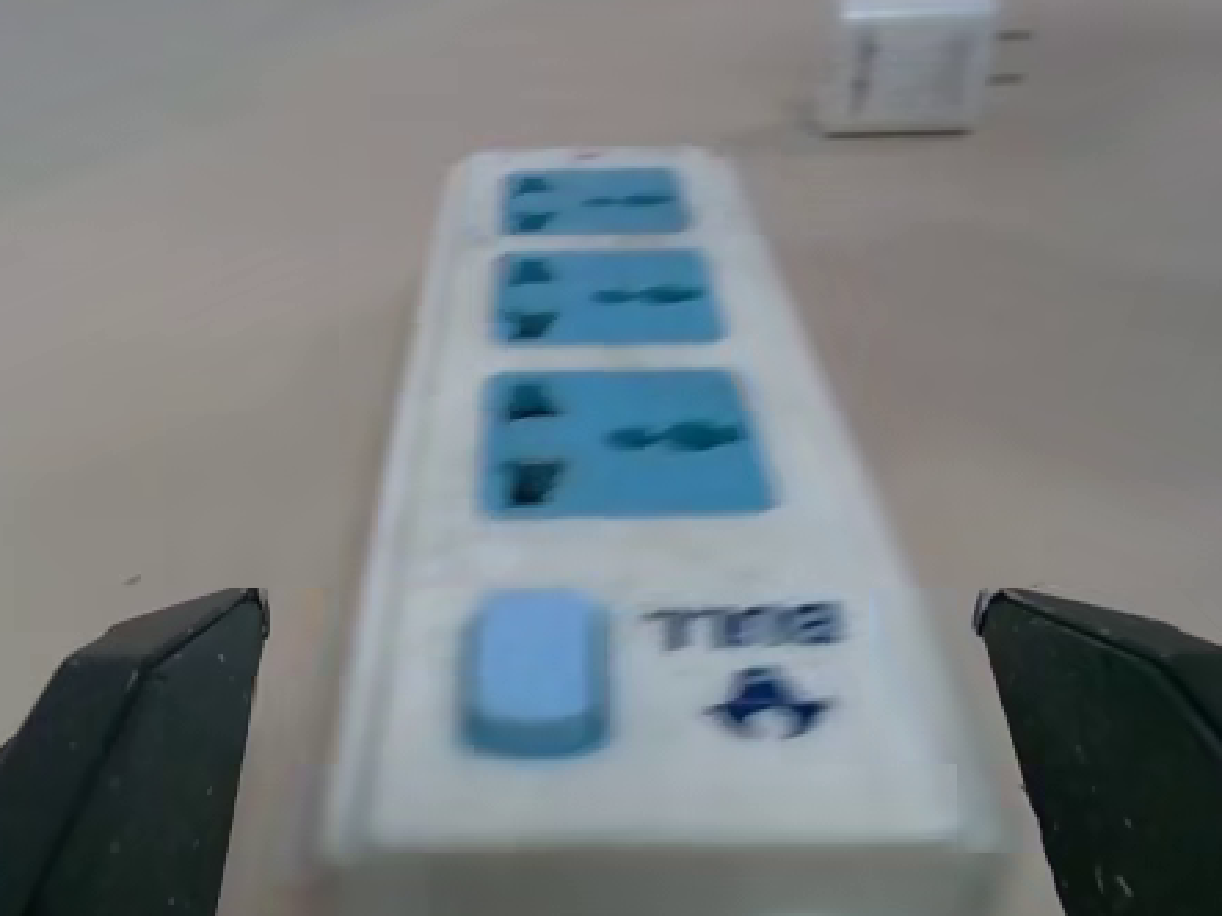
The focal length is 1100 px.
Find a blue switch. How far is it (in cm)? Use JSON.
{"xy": [536, 677], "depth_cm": 9.4}
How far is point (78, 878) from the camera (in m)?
0.063
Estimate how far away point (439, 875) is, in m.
0.087
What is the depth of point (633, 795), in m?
0.087
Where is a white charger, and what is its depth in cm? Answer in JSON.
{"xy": [903, 59], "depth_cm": 29.6}
